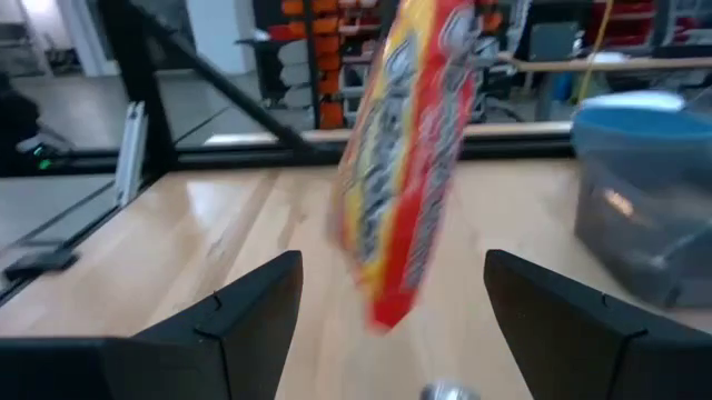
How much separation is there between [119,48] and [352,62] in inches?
81.54

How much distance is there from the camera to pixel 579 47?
195.3 cm

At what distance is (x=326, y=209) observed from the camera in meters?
0.428

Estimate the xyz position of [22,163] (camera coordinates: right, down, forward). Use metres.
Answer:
(-0.526, -0.059, 0.558)

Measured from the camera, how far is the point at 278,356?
85 mm

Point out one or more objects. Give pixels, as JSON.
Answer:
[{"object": "noodle packet", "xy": [414, 145]}]

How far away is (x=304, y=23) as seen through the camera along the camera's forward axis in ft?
7.714

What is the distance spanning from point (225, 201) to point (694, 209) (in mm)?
529

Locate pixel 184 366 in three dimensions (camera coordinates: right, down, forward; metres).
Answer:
(-0.023, 0.022, 0.048)

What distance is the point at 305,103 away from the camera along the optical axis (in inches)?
103.12

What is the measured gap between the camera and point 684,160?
381 millimetres

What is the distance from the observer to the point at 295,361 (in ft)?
0.791

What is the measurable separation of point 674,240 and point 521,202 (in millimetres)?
181

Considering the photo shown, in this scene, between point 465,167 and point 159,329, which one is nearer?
point 159,329

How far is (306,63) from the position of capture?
8.110 feet

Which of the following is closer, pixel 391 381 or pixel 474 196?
pixel 391 381

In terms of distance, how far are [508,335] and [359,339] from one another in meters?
0.180

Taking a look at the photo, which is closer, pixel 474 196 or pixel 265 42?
pixel 474 196
